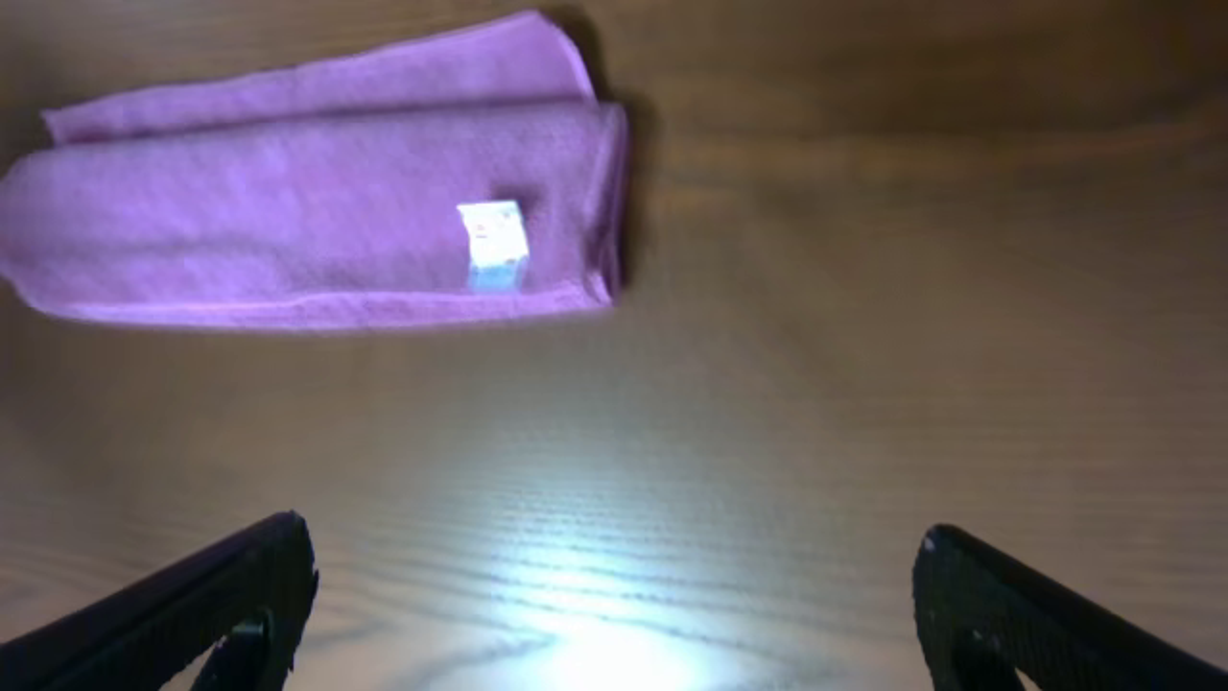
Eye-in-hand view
the small white label at (492, 219) span:
32 millimetres
the small white label at (492, 219) observed depth:
228 millimetres
the purple cloth at (236, 204) range from camera:
270 millimetres
